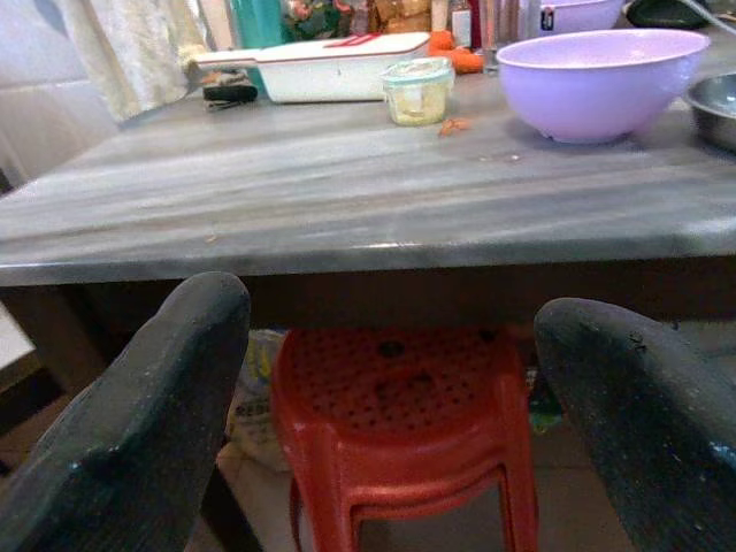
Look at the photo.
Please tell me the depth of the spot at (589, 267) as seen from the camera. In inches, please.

10.5 inches.

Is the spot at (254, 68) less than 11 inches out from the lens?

No.

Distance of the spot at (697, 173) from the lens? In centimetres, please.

28.4 centimetres.

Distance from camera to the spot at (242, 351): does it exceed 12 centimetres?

No.

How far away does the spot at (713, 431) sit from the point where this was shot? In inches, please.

2.3 inches.

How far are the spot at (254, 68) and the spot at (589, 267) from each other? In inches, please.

21.7 inches.

